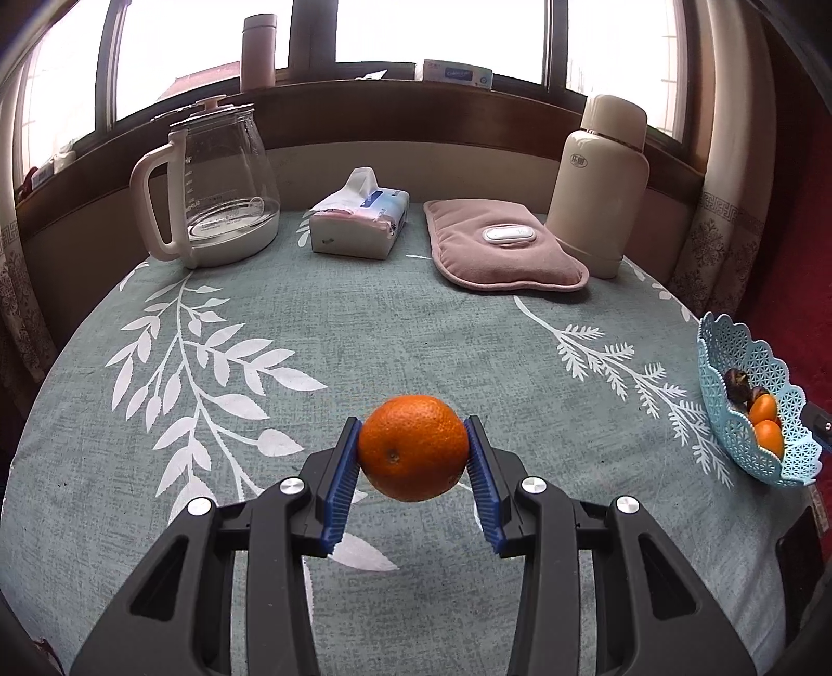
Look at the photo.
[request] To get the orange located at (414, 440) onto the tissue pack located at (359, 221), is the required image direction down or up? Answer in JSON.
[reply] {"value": "up"}
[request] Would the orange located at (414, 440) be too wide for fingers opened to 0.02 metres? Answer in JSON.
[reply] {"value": true}
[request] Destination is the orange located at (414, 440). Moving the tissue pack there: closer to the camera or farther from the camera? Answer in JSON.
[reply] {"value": "closer"}
